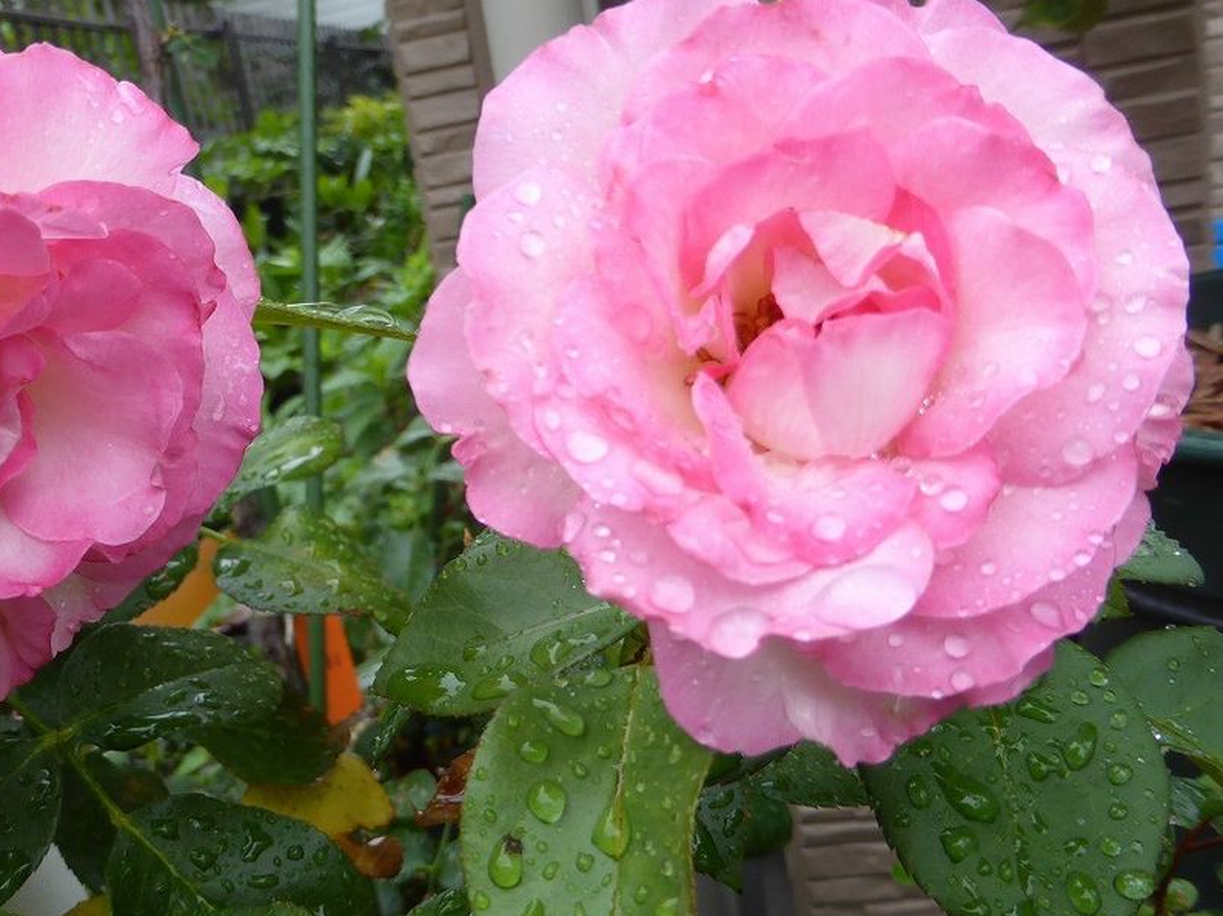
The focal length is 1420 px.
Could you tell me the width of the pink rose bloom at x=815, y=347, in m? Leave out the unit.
0.106
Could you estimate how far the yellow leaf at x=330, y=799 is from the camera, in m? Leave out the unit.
0.338
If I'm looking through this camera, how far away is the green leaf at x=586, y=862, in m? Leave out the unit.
0.207
